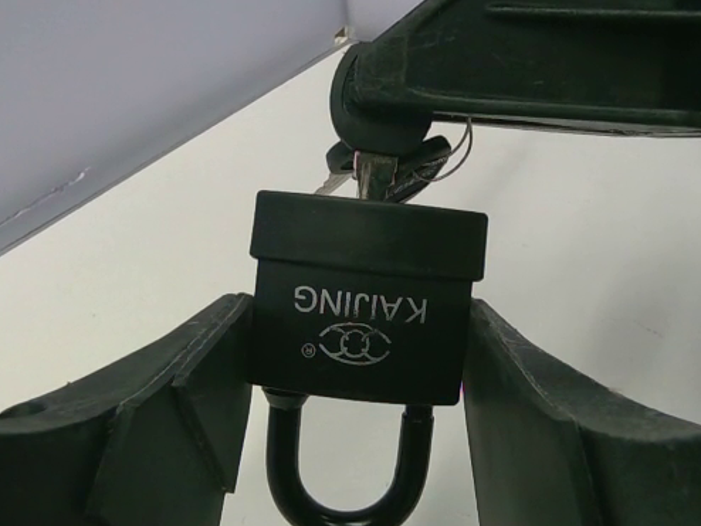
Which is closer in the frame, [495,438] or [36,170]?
[495,438]

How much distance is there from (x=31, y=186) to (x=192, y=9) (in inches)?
9.76

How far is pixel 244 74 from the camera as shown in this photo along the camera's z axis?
27.20 inches

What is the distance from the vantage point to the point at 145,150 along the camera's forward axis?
1.980ft

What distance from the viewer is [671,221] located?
1.438ft

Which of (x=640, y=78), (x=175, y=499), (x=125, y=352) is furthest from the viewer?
(x=125, y=352)

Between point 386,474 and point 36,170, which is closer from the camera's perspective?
point 386,474

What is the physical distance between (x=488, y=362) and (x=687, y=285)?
0.356 m

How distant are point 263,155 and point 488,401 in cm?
49.3

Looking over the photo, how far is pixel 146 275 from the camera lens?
0.454 m

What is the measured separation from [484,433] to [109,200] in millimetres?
503

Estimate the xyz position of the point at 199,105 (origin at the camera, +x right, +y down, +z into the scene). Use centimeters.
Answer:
(-17.6, -18.4, 65.0)

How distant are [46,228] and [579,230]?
0.465 meters

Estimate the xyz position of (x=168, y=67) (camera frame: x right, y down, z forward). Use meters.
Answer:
(-0.197, -0.212, 0.599)

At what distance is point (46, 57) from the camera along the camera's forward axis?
0.495 meters

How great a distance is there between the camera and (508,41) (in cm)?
12.3

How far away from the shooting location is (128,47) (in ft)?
1.816

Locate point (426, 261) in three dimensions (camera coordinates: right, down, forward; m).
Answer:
(0.018, 0.000, 0.133)

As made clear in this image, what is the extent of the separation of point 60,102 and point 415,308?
50.8 centimetres

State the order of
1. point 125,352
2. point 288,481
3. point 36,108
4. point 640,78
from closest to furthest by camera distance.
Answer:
point 640,78 → point 288,481 → point 125,352 → point 36,108

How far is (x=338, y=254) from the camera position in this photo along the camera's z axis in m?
0.133

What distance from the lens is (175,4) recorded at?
0.576 meters

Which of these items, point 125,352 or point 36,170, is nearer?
point 125,352
